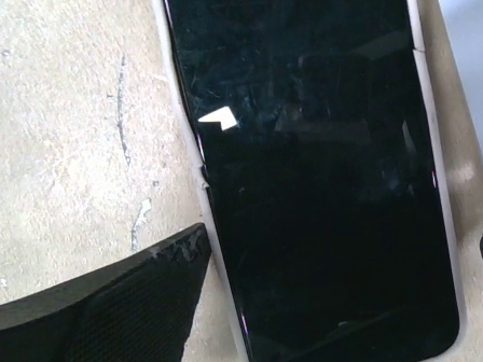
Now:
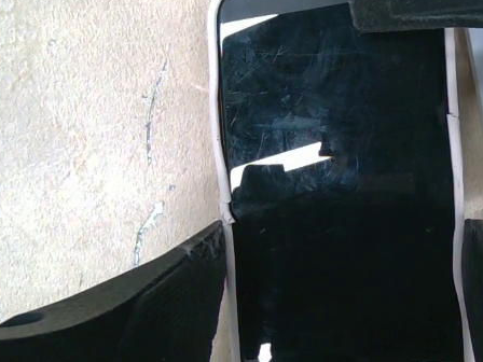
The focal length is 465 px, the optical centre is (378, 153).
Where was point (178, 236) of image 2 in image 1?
[171, 229]
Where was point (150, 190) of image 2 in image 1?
[135, 188]
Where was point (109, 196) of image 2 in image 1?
[97, 199]
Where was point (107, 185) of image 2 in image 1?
[92, 189]
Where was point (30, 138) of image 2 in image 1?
[9, 153]
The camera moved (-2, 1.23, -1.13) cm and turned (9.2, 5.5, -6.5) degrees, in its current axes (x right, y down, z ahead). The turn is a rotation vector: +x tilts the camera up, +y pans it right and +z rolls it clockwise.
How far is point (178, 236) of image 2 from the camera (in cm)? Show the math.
Same point in image 1: (171, 229)
Lens distortion: small
Without the rotation = (171, 229) rotated by (-9.2, -5.5, 6.5) degrees = (93, 285)
Shift in x = 93 − 178 = -85 px
Pixels from centre = 93 − 378 = -285 px
Depth = (focal length × move right − pixels from centre × move ahead) ÷ shift = (465 × (-2) − (-285) × (-1.13)) ÷ (-85) = (-930 − 322.05) ÷ (-85) = -1252.05 ÷ (-85) = 14.7 cm
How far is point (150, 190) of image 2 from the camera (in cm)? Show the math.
Same point in image 1: (135, 188)
Lens distortion: small
Without the rotation = (135, 188) rotated by (-9.2, -5.5, 6.5) degrees = (62, 236)
Shift in x = 62 − 150 = -88 px
Pixels from centre = 62 − 378 = -316 px
Depth = (focal length × move right − pixels from centre × move ahead) ÷ shift = (465 × (-2) − (-316) × (-1.13)) ÷ (-88) = (-930 − 357.08) ÷ (-88) = -1287.08 ÷ (-88) = 14.6 cm
